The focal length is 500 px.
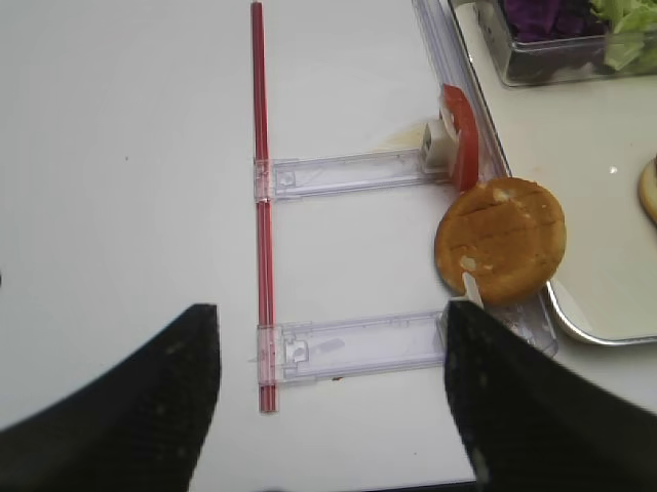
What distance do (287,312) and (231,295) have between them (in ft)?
0.139

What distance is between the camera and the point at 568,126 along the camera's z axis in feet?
1.361

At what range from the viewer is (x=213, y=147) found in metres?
0.423

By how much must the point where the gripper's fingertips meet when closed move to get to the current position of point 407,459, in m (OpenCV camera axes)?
(0.044, 0.111, 0.174)

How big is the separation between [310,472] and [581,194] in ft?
0.900

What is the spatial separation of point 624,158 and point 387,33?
0.236m

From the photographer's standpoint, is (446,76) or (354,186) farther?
(446,76)

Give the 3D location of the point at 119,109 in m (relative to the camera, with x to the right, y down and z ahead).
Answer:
(-0.187, -0.101, 0.451)

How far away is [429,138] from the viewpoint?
378 millimetres

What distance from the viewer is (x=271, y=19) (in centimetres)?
50.3

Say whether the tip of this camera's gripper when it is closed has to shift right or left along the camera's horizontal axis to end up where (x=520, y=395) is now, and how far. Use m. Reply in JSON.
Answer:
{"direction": "right", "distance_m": 0.029}

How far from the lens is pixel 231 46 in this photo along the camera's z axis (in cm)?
48.7

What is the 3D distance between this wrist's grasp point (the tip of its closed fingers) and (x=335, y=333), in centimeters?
22.0

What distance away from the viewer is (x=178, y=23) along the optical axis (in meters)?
0.507

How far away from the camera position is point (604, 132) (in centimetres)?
41.0

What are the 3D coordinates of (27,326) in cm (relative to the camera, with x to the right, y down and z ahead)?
(-20.9, 7.2, 35.0)

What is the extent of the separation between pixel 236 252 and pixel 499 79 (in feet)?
0.900

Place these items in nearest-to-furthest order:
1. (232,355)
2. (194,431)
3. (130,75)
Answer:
(194,431)
(232,355)
(130,75)

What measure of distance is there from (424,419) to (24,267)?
0.303 m

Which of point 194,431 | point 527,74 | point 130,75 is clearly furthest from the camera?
point 130,75

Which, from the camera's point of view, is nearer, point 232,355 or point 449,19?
point 232,355

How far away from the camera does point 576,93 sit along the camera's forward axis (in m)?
0.433

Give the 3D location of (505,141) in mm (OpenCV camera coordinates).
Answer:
(143, -65, 411)

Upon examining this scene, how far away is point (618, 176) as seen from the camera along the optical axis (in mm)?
387

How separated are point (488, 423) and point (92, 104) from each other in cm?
45.8

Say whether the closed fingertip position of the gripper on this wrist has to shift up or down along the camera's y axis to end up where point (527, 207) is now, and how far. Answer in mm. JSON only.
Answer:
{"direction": "up", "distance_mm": 37}
